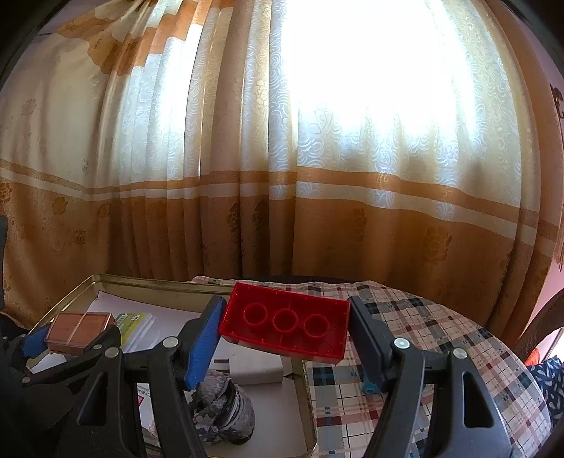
What's the z-distance of the point at (198, 167) from the camera? Say it as you would aloud.
=> Fifty-seven centimetres
Is the point at (326, 340) out past 7 centimetres from the camera?
=> Yes
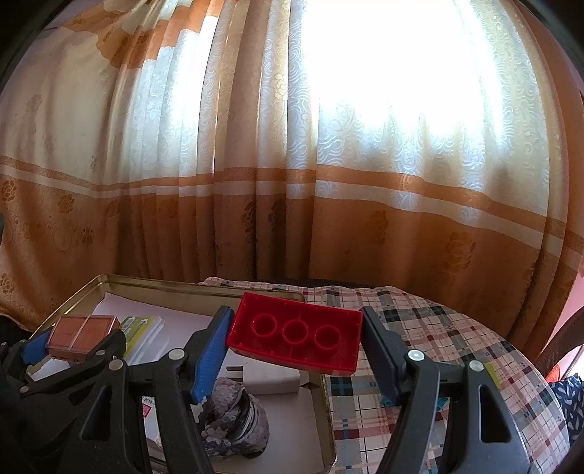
What's the z-distance of the point at (402, 327) from the camera? Say it as you would aloud.
=> Twenty-five centimetres
Is the point at (461, 308) out past 60 centimetres from the camera?
=> No
